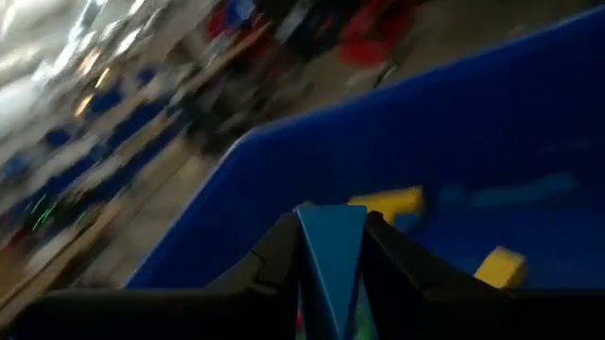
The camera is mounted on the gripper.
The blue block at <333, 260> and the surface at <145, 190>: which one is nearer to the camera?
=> The blue block at <333, 260>.
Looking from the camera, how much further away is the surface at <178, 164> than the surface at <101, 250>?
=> 7.7 feet.
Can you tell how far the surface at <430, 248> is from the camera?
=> 1.4 feet.
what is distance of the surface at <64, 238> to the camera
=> 6.5 feet.
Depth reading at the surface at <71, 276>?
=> 6.0 feet.
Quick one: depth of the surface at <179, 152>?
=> 14.5 feet.
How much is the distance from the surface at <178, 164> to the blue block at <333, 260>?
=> 15.4 feet.
